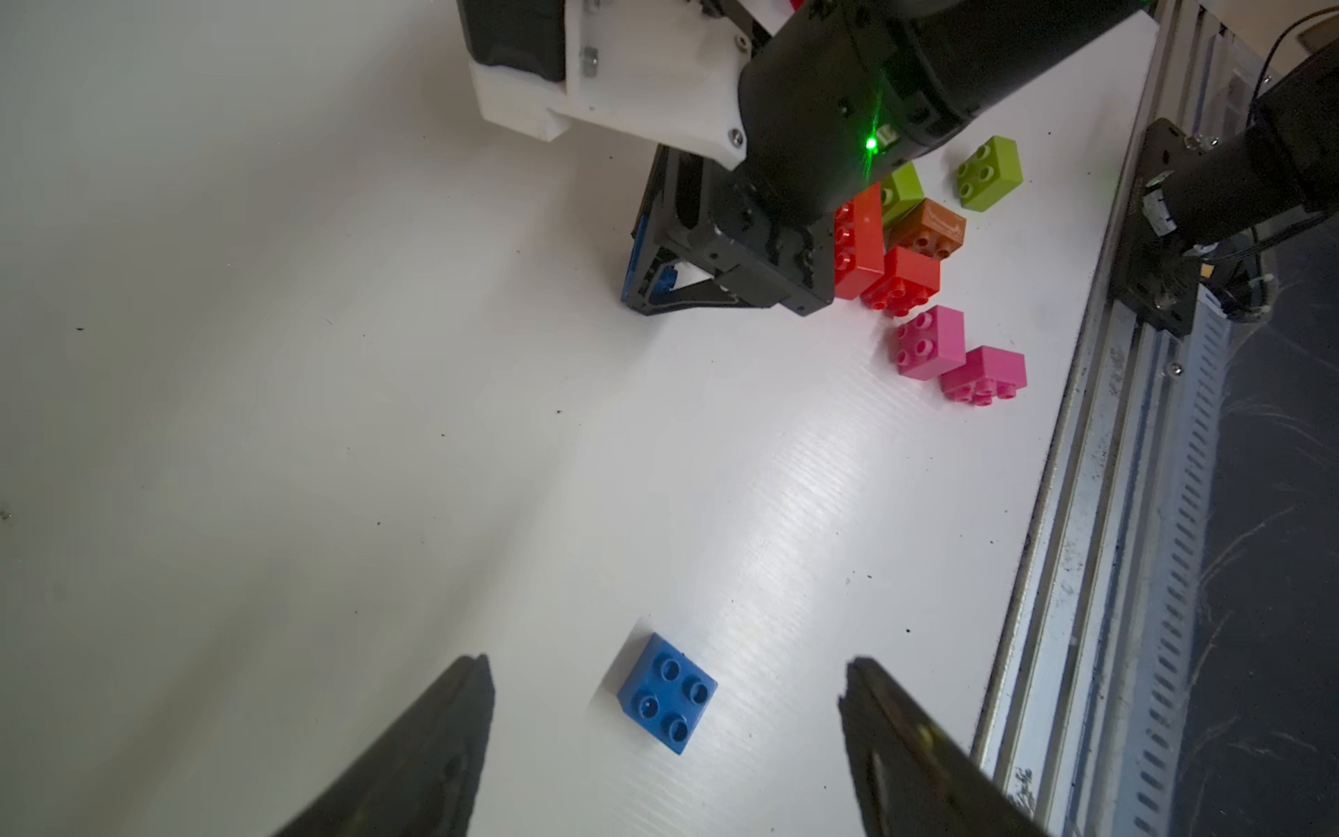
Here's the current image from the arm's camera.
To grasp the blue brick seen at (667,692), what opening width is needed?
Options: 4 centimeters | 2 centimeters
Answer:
4 centimeters
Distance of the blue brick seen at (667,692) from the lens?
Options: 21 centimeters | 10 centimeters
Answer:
21 centimeters
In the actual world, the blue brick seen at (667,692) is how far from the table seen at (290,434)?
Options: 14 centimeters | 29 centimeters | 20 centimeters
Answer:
20 centimeters
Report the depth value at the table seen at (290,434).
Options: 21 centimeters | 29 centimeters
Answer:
21 centimeters
